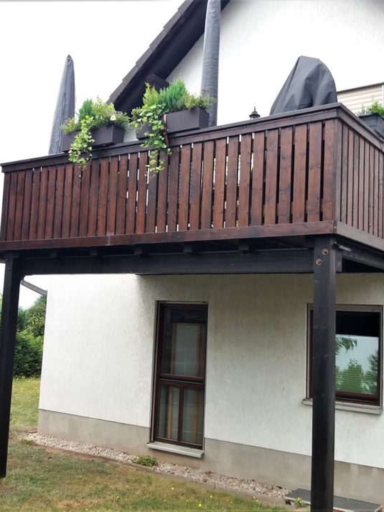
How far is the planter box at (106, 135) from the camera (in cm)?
643.8
